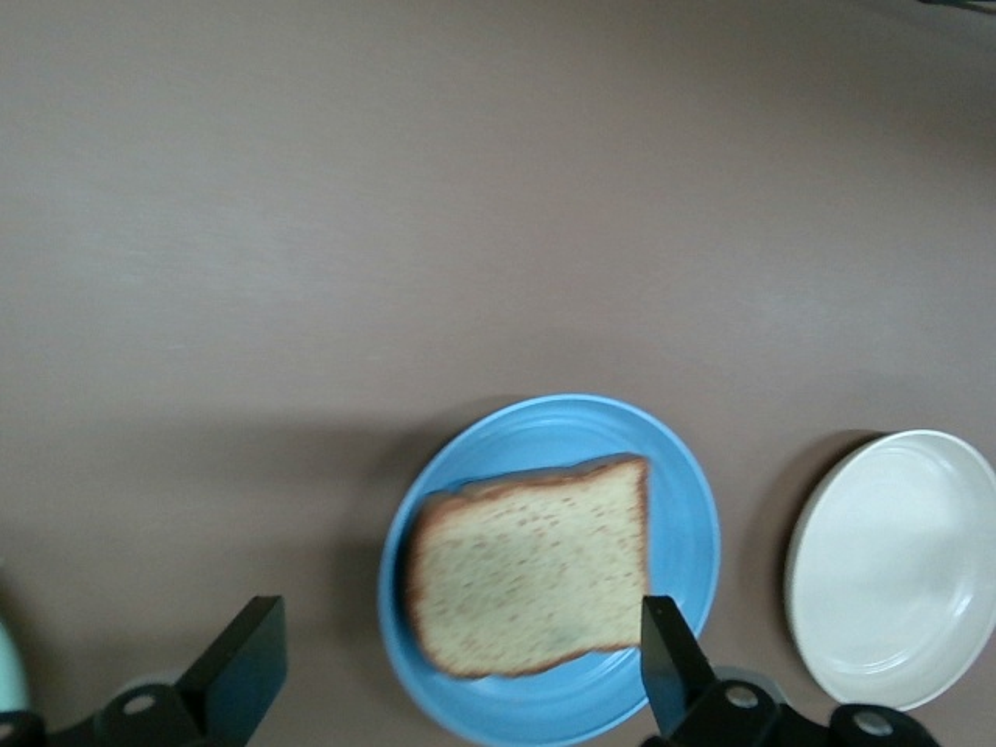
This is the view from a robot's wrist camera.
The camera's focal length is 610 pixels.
In image terms, the vertical direction the bread slice located at (526, 579) must move to reach the blue plate located at (576, 701) is down.
In the image, the sideways direction toward the blue plate located at (576, 701) for the gripper is right.
Sideways direction for the bread slice located at (526, 579) to reach alignment with the gripper, in image terms: left.
